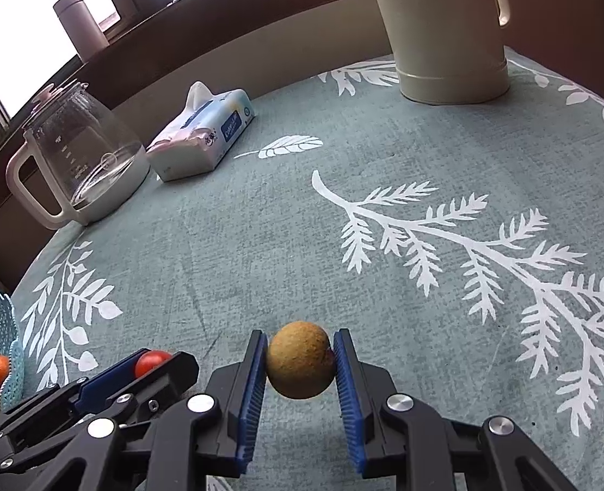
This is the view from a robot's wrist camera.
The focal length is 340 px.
Question: Depth to the point at x=370, y=192, please. A rough figure will do. Don't use digits.
Answer: two hundred twenty-two millimetres

Question: Estimate the distance between the camera and the point at x=238, y=162. A rough figure will do. Don't use digits.
Answer: three hundred thirty-seven millimetres

Question: Can you estimate how far the point at x=373, y=153 is from the point at x=370, y=192? A rough figure will do. Don't use digits.
Answer: forty-nine millimetres

Question: Estimate depth: the point at x=484, y=305. A rough figure will do. Don't use digits.
Answer: one hundred thirty-eight millimetres

